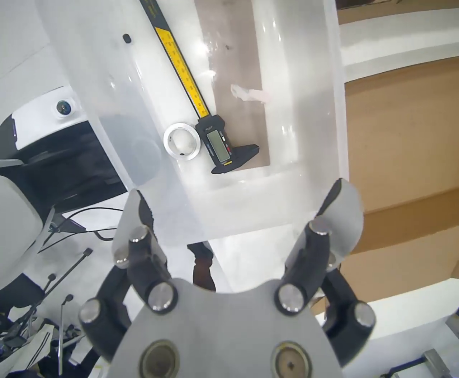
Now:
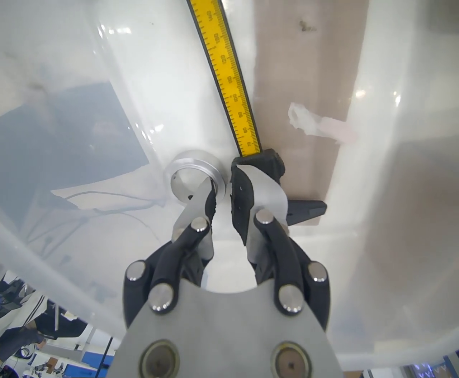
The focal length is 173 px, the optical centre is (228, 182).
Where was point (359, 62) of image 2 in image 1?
[259, 58]
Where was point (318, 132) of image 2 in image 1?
[249, 98]
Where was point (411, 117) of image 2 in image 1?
[296, 81]
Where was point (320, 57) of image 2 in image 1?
[239, 59]
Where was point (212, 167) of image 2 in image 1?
[194, 126]
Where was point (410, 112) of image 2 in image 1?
[294, 78]
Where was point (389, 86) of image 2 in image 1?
[278, 67]
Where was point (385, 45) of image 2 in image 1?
[269, 48]
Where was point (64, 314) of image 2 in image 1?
[69, 356]
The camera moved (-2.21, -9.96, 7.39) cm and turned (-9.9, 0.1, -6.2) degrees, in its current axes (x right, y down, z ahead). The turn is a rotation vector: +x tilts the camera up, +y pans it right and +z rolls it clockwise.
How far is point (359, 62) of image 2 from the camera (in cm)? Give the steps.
In image 1: (259, 58)
Lens distortion: too large to triangulate
Depth ≈ 8.9 cm
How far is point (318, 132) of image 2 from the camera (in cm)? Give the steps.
In image 1: (249, 98)
Lens distortion: small
Corrected for the turn = (249, 98) rotated by (9.9, -0.1, 6.2) degrees = (263, 61)
Parallax in y = 61 - 132 = -71 px
Pixels from centre = 61 - 182 = -121 px
Depth = (focal length × move down - pixels from centre × move ahead) / parallax = (173 × (-9.96) - (-121) × 7.39) / (-71) = (-1723.08 - (-894.19)) / (-71) = -828.89 / (-71) = 11.7 cm
